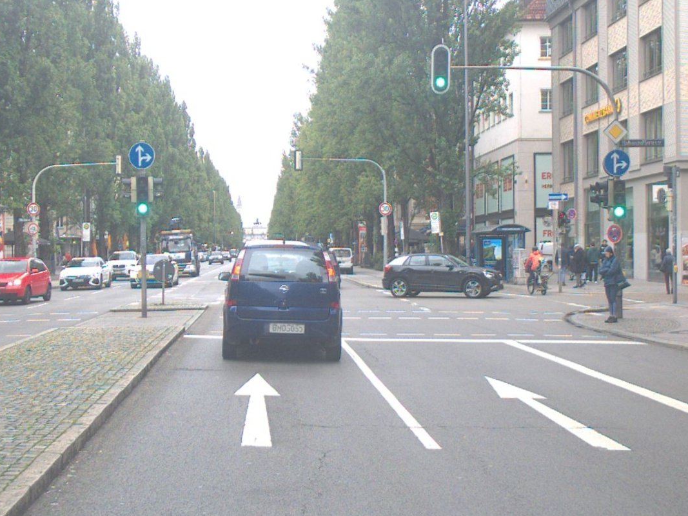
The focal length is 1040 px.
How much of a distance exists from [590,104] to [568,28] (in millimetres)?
7829

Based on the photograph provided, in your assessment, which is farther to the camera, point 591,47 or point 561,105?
point 561,105

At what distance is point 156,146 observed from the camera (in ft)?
77.8

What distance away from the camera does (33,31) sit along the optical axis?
222 ft

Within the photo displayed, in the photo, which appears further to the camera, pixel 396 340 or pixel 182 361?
pixel 396 340

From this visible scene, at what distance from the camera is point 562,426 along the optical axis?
9.50m

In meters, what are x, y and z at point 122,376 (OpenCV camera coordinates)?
(-2.44, 1.25, 11.40)

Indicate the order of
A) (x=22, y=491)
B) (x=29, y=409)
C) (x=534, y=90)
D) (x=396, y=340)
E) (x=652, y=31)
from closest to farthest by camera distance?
1. (x=22, y=491)
2. (x=29, y=409)
3. (x=396, y=340)
4. (x=652, y=31)
5. (x=534, y=90)

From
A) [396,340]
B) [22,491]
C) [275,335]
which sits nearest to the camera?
[22,491]

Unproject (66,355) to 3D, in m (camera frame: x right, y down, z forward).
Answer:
(-3.70, 1.24, 13.66)

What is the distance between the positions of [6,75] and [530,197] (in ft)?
115

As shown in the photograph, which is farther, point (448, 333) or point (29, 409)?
point (448, 333)

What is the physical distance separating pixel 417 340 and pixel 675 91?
1213 inches

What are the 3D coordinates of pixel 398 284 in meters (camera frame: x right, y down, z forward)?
(1.89, 0.88, 36.92)

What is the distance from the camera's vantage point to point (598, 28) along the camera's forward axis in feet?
179

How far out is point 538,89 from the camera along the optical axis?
71.8 metres

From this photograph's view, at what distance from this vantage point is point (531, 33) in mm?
71696

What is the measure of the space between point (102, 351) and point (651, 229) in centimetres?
3850

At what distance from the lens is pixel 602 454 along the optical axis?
810cm

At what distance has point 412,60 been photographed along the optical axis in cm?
6015

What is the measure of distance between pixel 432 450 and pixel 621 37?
4664cm

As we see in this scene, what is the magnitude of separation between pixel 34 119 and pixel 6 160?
4.10 metres

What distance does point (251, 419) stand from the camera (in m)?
9.29
